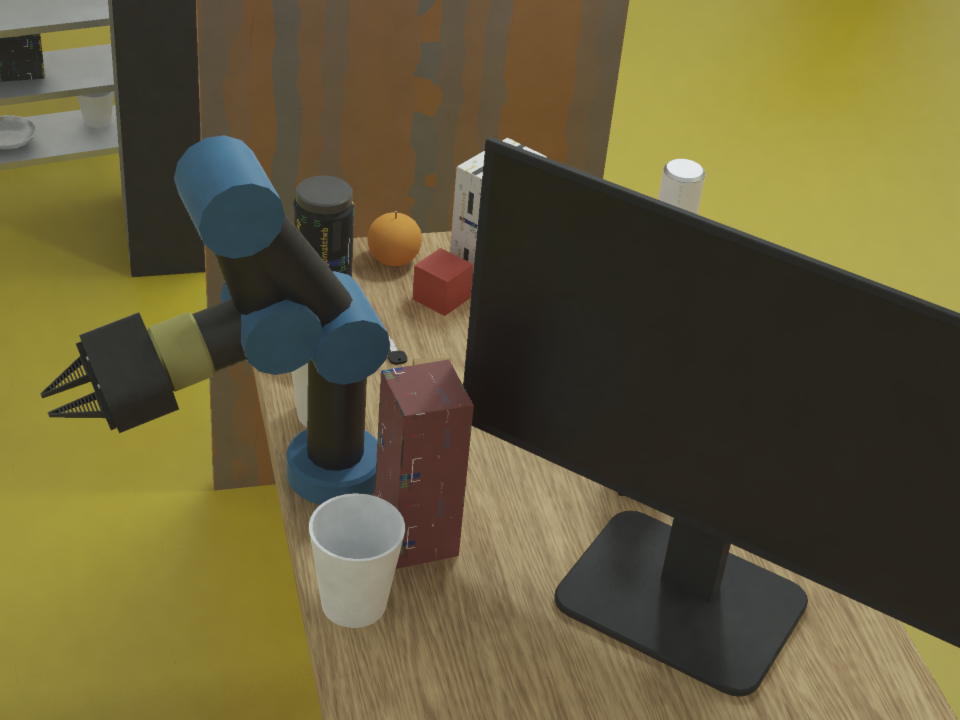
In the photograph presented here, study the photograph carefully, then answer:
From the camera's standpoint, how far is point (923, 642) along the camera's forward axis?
251.7 cm

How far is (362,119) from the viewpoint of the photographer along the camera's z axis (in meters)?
2.283

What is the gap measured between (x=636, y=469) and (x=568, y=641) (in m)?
0.181

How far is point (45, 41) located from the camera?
3.829 meters

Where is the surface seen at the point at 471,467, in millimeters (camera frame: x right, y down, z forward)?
(-9, 117, 1732)

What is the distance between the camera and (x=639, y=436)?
1509 millimetres

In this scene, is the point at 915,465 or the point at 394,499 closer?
the point at 915,465

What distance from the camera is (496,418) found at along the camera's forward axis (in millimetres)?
1598

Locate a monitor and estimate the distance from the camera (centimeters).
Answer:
(715, 416), 144.7 centimeters

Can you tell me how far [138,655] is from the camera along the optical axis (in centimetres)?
237.3

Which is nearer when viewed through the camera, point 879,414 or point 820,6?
point 879,414

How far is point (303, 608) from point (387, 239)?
57.2 cm

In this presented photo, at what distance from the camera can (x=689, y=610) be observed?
157.8cm

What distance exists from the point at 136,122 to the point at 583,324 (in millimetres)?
1647

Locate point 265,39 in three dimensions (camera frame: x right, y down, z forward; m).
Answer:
(-0.292, -0.437, 2.170)

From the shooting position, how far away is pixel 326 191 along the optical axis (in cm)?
188.2

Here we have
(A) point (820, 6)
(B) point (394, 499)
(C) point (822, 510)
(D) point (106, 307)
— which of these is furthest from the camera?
(A) point (820, 6)

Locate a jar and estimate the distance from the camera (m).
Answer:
[327,219], 1.870 m

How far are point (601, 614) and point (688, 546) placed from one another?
108 mm
